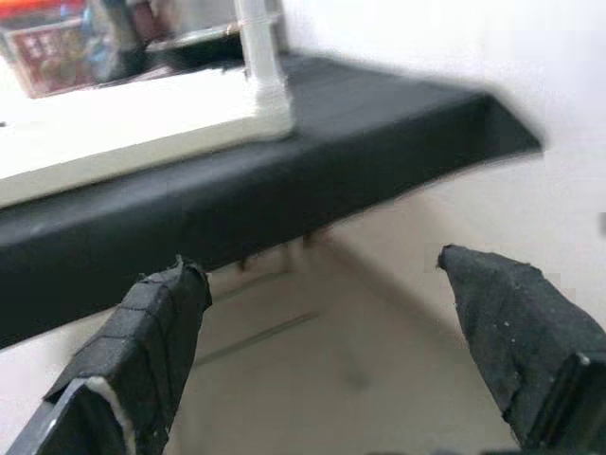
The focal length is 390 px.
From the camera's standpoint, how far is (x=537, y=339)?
6.9cm

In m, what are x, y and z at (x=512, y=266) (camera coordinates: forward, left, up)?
(0.082, -0.045, -0.008)

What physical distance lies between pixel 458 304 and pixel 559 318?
31 mm

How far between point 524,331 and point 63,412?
8.0 cm

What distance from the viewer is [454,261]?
100 millimetres

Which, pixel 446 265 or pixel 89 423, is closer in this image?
pixel 89 423

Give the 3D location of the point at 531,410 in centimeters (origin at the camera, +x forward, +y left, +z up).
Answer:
(7.0, -4.2, -3.4)

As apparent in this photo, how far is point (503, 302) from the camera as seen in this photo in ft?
0.261

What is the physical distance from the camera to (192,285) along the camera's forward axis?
0.095 metres

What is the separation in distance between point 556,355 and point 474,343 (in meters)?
0.027

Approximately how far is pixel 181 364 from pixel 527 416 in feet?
0.231

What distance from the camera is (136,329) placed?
0.229 feet

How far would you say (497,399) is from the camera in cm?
8.0

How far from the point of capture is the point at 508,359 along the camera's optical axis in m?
0.077

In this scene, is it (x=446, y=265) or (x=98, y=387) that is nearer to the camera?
(x=98, y=387)

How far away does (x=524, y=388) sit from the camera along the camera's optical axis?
0.073 meters

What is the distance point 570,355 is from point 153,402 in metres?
0.073

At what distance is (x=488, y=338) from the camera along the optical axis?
85mm

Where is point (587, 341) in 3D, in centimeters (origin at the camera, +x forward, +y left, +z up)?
(6.3, -4.7, -1.9)

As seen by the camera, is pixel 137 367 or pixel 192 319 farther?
pixel 192 319

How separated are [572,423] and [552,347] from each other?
1.2cm
